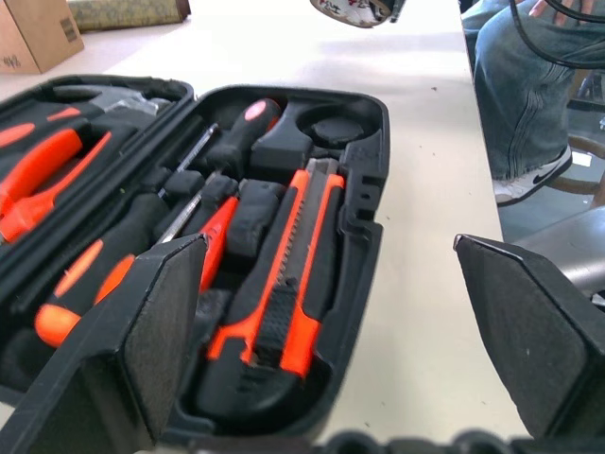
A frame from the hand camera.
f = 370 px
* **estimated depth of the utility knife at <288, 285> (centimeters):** 15.6
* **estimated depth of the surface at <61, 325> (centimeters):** 14.5
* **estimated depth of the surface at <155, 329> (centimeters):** 6.8
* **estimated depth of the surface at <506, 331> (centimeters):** 7.8
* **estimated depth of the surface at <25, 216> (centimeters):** 18.6
